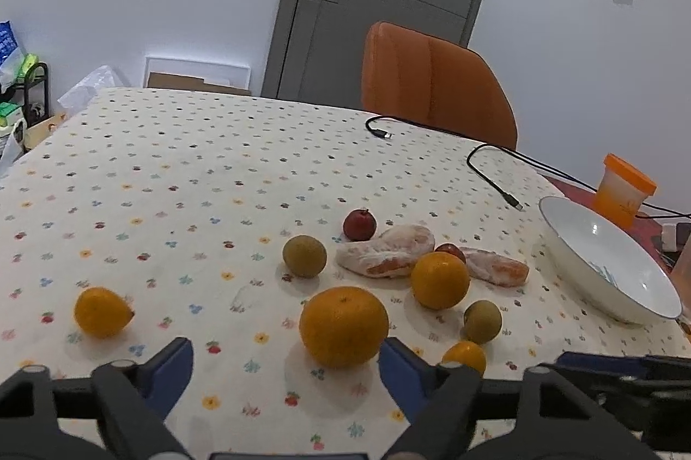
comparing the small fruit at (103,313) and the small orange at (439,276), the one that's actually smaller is the small fruit.
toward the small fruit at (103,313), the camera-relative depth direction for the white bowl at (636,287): closer
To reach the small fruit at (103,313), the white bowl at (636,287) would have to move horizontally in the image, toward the left.
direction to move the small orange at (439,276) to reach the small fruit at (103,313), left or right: left
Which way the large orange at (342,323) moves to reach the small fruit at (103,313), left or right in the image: left.
